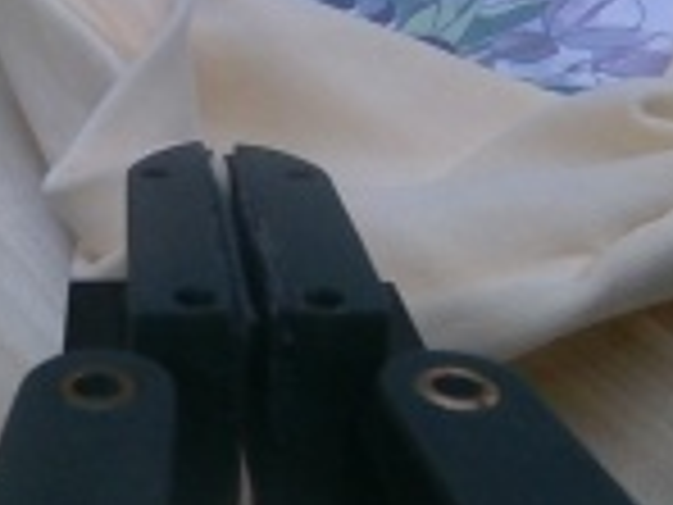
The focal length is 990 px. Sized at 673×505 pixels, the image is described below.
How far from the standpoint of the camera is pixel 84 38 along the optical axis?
186mm

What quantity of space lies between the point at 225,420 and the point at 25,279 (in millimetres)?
105

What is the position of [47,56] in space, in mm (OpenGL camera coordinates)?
(-58, 39, -191)

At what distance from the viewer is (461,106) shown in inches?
7.63

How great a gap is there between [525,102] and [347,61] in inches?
1.34

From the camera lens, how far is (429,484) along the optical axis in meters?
0.066

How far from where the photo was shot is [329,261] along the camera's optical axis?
8.7 centimetres

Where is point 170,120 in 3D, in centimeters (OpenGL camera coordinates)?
(-3.0, 2.4, -17.5)

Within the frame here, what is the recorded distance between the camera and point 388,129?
192 mm

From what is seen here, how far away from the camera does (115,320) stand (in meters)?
0.087

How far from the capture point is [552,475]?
0.219 feet

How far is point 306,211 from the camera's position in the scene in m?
0.095

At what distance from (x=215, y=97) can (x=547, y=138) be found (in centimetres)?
6.3

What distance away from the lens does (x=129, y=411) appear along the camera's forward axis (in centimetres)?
6.8

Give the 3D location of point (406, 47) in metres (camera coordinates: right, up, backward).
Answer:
(0.013, 0.041, -0.202)
